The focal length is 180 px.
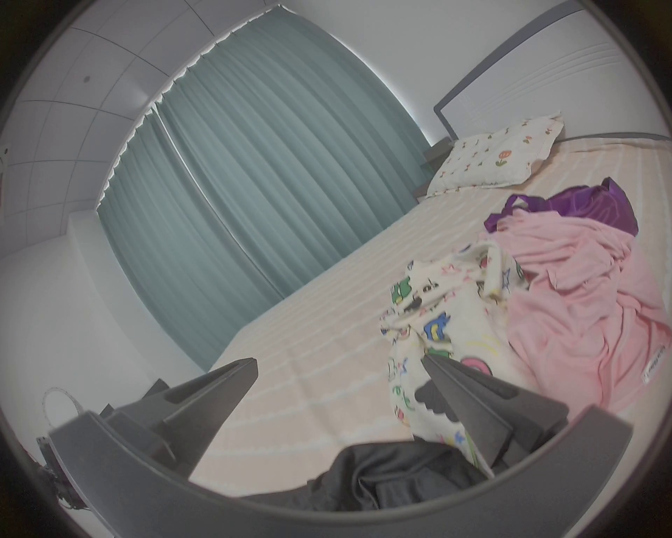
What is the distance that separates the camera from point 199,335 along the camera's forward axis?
1.677m

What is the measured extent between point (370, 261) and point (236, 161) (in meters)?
1.327

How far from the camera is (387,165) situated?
125.3 centimetres

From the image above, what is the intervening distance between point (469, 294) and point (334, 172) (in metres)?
1.328

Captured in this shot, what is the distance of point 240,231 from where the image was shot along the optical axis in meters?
1.353

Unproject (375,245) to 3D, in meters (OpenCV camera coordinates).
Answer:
(0.193, -0.112, 0.852)

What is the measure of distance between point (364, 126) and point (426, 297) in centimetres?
147.2

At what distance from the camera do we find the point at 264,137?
1152 mm

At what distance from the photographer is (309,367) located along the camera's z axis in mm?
365

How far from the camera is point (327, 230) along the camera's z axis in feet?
4.506

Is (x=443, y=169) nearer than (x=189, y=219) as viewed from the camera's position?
Yes

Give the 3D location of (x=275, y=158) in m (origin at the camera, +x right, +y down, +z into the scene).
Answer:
(-0.449, -0.833, 1.207)

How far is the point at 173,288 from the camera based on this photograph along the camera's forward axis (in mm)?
1509

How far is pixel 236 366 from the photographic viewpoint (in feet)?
0.246

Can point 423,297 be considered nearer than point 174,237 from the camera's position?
Yes

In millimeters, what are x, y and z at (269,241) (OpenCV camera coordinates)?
(-525, -223, 1388)

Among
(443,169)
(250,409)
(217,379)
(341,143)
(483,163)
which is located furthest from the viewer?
(341,143)

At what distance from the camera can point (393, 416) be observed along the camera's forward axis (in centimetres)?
17.5

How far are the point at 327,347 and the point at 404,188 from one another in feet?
4.403

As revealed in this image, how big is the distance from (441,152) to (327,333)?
1335 mm

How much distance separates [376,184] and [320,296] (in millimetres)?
1003

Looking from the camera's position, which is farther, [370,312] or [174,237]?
[174,237]

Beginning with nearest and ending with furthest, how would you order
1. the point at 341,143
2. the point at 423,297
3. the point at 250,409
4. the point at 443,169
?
the point at 423,297, the point at 250,409, the point at 443,169, the point at 341,143
